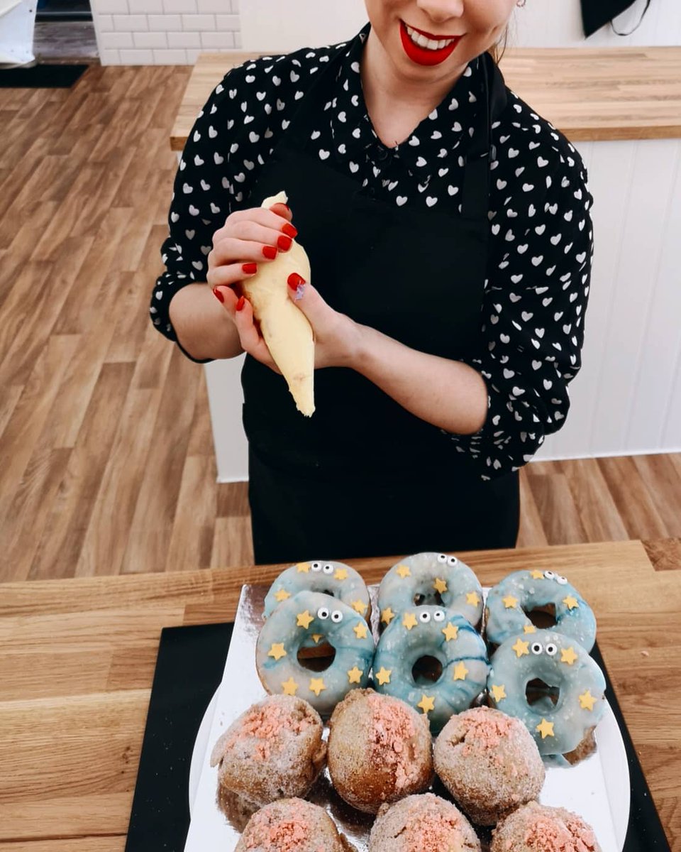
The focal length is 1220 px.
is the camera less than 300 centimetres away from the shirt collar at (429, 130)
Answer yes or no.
Yes.
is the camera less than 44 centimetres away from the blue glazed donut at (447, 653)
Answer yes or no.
No.
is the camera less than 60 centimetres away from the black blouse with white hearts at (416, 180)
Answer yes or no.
No.
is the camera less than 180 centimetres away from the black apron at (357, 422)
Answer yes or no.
Yes.
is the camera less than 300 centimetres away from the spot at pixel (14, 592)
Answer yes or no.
Yes.
